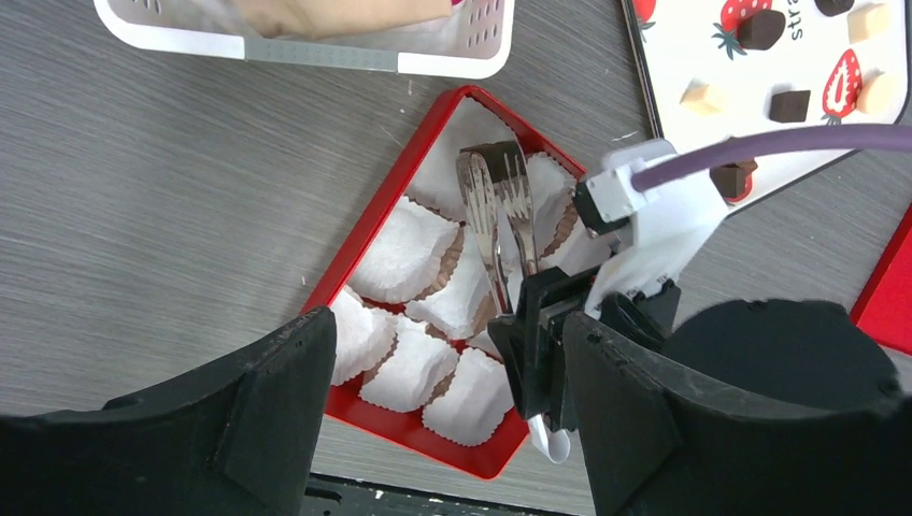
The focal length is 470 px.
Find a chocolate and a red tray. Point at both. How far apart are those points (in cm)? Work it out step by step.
Chocolate: at (761, 29), depth ≈ 38.0 cm
Red tray: at (483, 461), depth ≈ 39.6 cm
Offset in the image plane ≈ 43.0 cm
Depth offset = 39.6 - 38.0 = 1.6 cm
Straight-line distance = √(offset in the image plane² + depth offset²) = √(43.0² + 1.6²) = 43.0 cm
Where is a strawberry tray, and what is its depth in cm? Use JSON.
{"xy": [837, 53], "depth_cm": 41.9}
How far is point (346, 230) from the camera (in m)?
0.358
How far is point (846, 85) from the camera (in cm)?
43.1
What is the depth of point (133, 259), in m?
0.326
